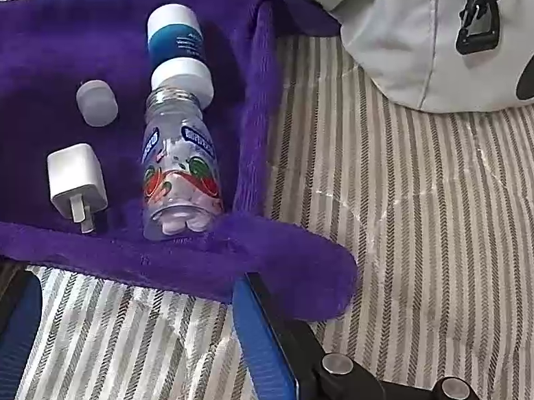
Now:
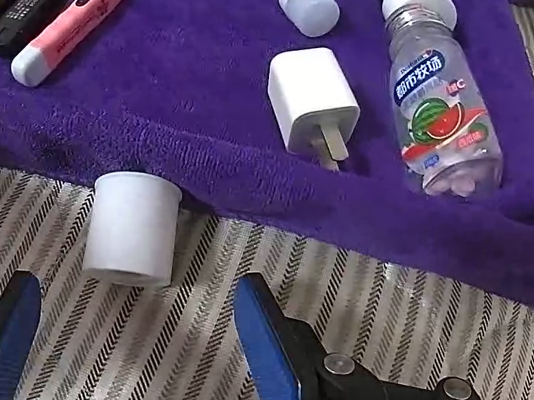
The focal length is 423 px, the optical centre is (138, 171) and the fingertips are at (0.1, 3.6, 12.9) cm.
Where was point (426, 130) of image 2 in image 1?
[146, 190]
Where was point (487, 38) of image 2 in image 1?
[250, 91]
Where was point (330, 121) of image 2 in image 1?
[76, 196]
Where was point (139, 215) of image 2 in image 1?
out of view
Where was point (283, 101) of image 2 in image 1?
[51, 186]
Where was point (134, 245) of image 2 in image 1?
out of view
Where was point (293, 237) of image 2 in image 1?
[68, 274]
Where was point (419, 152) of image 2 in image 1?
[144, 206]
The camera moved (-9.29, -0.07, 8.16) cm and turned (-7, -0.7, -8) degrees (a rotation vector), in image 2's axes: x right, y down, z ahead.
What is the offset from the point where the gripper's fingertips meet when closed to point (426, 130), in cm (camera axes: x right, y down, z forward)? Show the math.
In image 1: (146, 190)
Lens distortion: too large to triangulate
Estimated depth: about 12.2 cm
Right of the camera: about 10.0 cm
Down from the camera: about -1.4 cm
From the fingertips = (right, down, depth) - fingertips = (10.0, -1.4, 12.2) - (0.1, 3.6, 12.9) = (9.9, -5.0, -0.7) cm
Between the fingers? no
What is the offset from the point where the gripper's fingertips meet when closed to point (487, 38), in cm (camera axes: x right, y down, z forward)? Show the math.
In image 1: (250, 91)
Lens distortion: too large to triangulate
Estimated depth: about 14.1 cm
Right of the camera: about 16.5 cm
Down from the camera: about -6.3 cm
From the fingertips = (right, down, depth) - fingertips = (16.5, -6.3, 14.1) - (0.1, 3.6, 12.9) = (16.4, -9.9, 1.2) cm
Between the fingers? no
